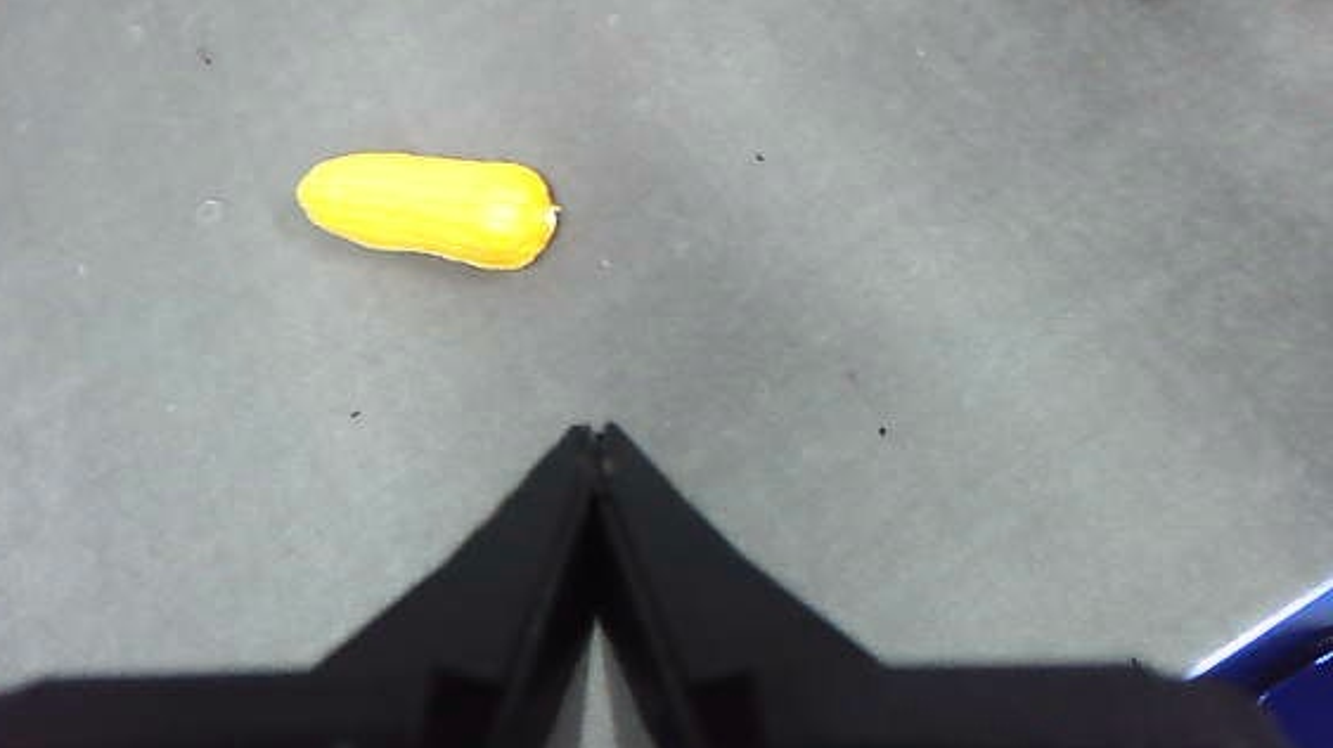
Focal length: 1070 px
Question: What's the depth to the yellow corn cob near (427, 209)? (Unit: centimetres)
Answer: 47.8 cm

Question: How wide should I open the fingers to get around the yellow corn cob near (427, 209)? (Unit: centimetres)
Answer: 4.4 cm

